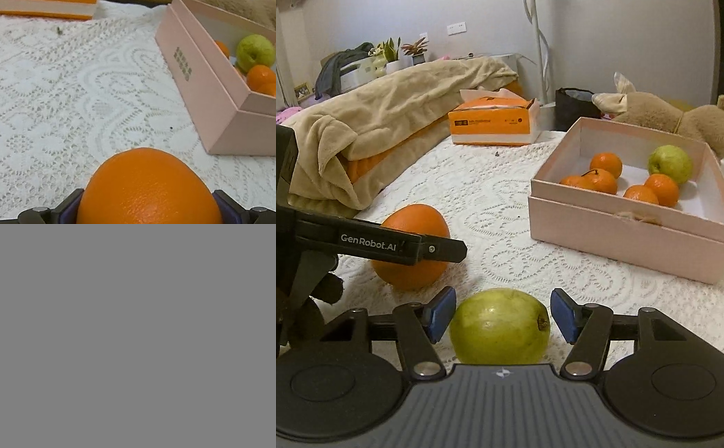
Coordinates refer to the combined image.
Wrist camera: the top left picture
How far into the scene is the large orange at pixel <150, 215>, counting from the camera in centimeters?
9.0 centimetres
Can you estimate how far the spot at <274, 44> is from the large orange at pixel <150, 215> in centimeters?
40.2 centimetres
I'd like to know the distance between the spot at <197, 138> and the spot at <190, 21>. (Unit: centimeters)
12.3 centimetres
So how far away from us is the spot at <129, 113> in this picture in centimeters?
23.2 centimetres
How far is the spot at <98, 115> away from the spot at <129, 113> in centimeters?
2.8 centimetres
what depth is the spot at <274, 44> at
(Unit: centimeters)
39.8 centimetres
